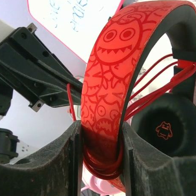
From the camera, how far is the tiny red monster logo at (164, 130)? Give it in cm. 20.0 cm
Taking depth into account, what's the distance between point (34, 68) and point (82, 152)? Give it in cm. 13.9 cm
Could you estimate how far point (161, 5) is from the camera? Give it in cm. 12.2 cm
